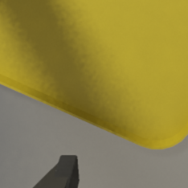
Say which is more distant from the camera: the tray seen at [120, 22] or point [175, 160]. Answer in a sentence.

Point [175, 160] is further.

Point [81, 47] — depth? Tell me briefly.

Maybe 0.444 m.

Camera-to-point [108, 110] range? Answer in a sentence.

I'd estimate 0.475 m.

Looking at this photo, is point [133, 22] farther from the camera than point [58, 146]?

no

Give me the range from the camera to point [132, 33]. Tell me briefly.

Somewhere near 0.428 m.

